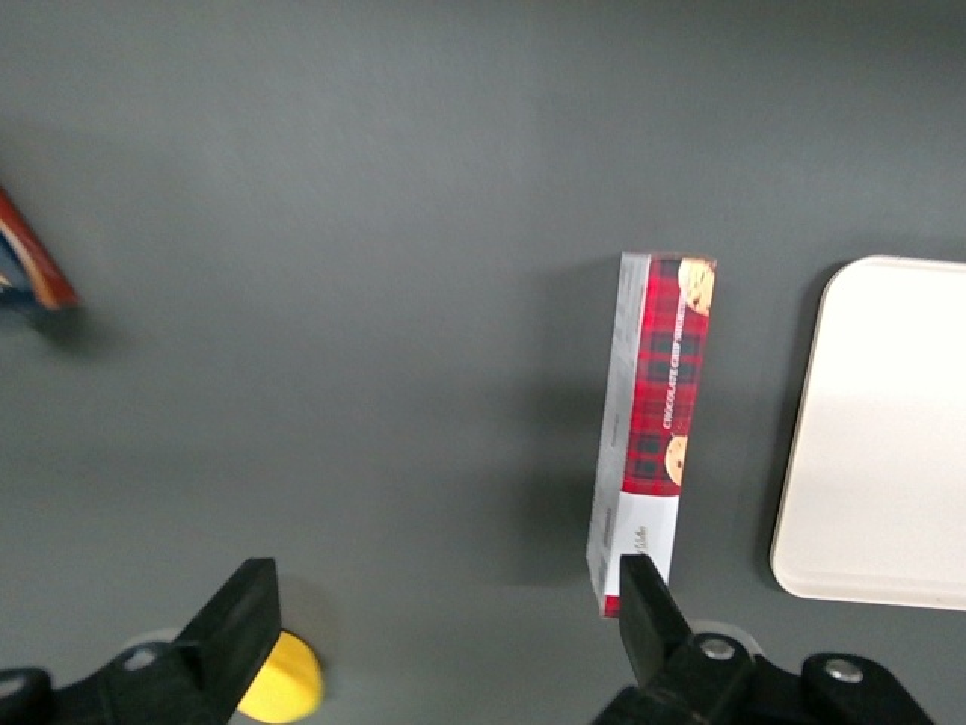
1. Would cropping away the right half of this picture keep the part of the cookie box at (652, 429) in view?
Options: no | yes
no
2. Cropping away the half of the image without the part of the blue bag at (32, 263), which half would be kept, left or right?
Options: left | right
left
